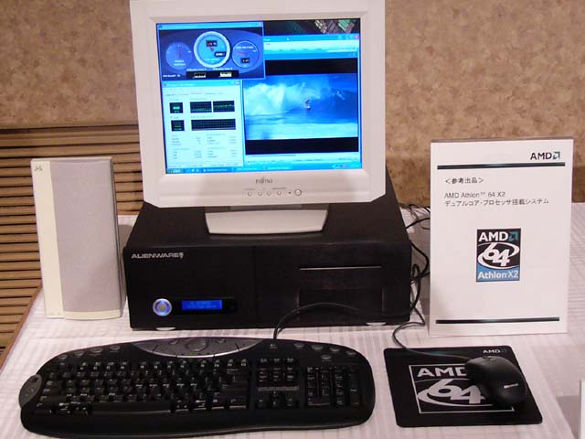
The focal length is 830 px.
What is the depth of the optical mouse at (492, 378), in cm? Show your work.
Edges: (478, 357), (519, 404)
Actual size: about 8.5 cm
Apparent size = sqrt((519 - 478)^2 + (404 - 357)^2) = 62 px
Distance from the camera = focal length * actual size / apparent size = 830 * 8.5 / 62 = 113.8 cm
